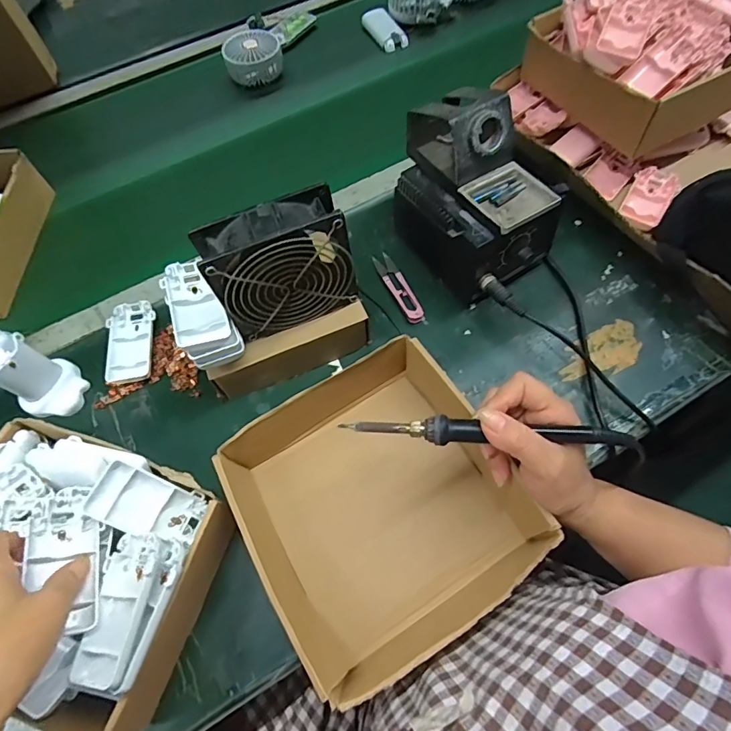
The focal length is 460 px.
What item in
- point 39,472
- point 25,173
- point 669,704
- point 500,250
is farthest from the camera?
point 25,173

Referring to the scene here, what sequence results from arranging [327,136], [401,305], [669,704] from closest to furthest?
[669,704], [401,305], [327,136]

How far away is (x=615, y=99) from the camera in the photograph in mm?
511

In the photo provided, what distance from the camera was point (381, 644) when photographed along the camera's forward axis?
15.04 inches

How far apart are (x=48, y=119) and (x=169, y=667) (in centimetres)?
77.9

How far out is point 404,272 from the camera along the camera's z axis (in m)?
0.54

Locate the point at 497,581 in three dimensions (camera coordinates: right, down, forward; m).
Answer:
(0.115, 0.187, 0.402)

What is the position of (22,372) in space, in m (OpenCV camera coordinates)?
(-0.326, 0.007, 0.441)

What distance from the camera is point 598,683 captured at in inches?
9.30

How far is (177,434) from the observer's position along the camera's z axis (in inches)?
18.25

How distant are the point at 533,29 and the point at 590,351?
0.41 meters

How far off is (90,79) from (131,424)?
643 mm

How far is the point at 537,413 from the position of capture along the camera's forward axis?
1.118 feet

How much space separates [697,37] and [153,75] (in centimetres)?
73.6

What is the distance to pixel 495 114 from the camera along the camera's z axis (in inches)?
16.57

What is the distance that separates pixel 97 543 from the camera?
0.35 metres

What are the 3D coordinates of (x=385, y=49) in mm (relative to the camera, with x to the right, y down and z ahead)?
(32, -515, 755)

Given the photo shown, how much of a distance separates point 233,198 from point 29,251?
289 mm

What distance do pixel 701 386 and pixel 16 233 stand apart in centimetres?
79.0

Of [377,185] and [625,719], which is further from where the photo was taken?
[377,185]

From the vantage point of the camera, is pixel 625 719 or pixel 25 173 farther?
pixel 25 173

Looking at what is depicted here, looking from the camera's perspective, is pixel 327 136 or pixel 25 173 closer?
pixel 25 173

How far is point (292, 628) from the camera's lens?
32.3 cm
